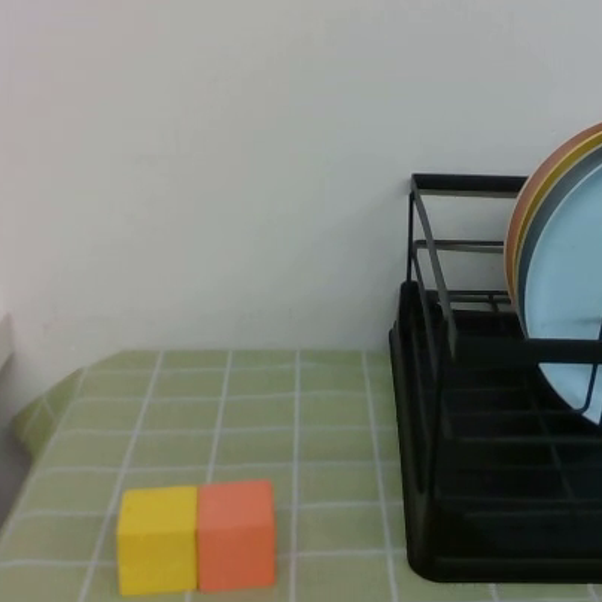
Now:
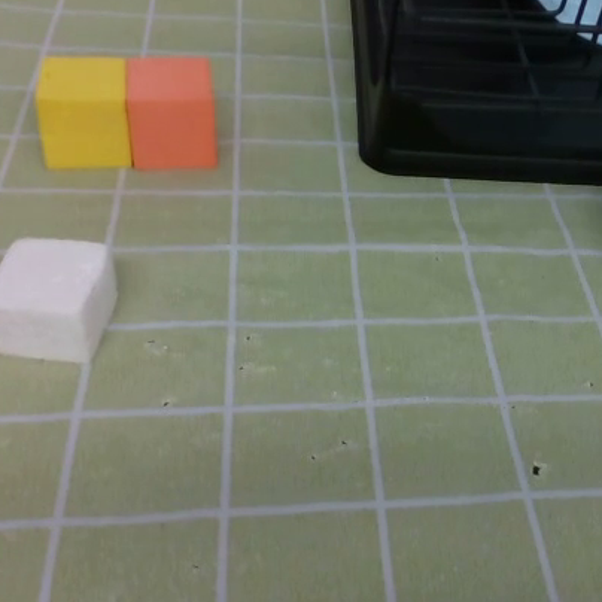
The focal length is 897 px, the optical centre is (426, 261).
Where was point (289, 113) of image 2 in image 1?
[342, 522]
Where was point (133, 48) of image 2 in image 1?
[202, 465]
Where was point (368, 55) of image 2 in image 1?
[414, 462]
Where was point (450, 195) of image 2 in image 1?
out of view
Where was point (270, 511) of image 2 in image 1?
out of view
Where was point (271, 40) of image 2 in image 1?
[325, 447]
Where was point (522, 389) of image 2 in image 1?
out of view
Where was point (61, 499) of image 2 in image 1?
out of view
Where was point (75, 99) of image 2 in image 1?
[151, 531]
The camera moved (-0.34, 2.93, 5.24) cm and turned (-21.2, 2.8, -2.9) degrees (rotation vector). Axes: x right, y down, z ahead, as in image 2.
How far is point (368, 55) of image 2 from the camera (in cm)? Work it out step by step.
Same point in image 1: (414, 462)
Lens distortion: small
Corrected for the turn = (414, 462) rotated by (21.2, -2.8, 2.9) degrees = (368, 124)
Disparity in y = 124 − 55 = 69 px
Pixels from centre = 124 − 261 = -137 px
Depth = (focal length × move down − pixels from centre × move ahead) / disparity = (897 × 2.93 − (-137) × 5.24) / 69 = (2628.21 − (-717.88)) / 69 = 3346.09 / 69 = 48.5 cm
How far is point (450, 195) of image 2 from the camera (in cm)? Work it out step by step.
Same point in image 1: out of view, so can't triangulate
Depth ≈ 44.7 cm
